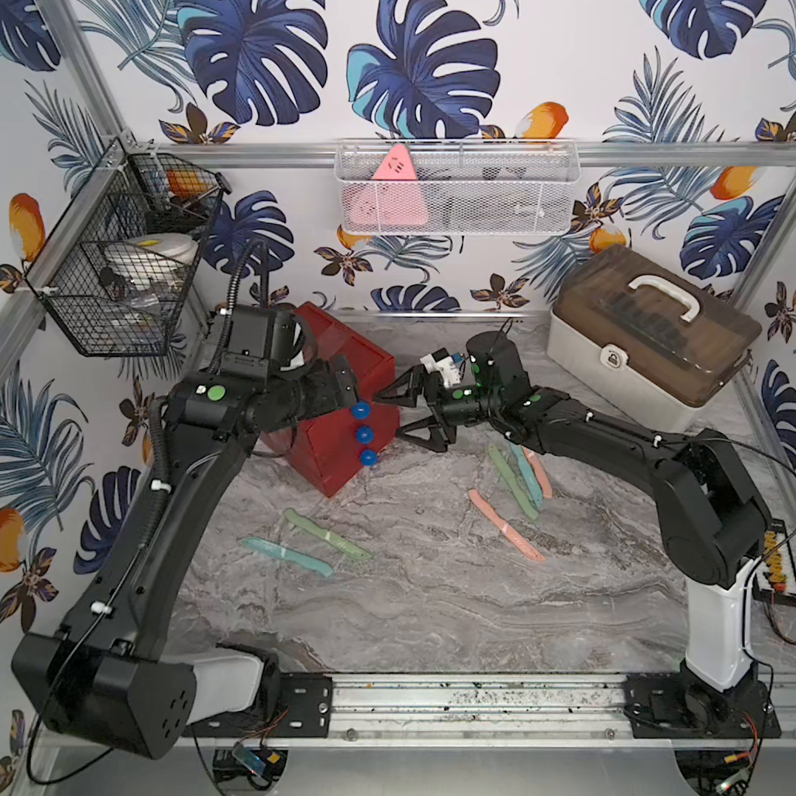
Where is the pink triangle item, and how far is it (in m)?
(393, 203), 0.894 m
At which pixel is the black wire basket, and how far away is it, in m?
(117, 276), 0.841 m
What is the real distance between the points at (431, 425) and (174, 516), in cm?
40.9
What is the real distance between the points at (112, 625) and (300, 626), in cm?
47.8
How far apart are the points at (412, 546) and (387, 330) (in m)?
0.499
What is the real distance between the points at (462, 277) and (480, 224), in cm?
28.2
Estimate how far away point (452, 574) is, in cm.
88.2
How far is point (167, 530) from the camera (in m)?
0.436
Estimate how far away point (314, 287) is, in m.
1.228
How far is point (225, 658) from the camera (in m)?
0.604
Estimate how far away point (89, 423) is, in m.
0.879
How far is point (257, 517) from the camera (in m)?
0.941
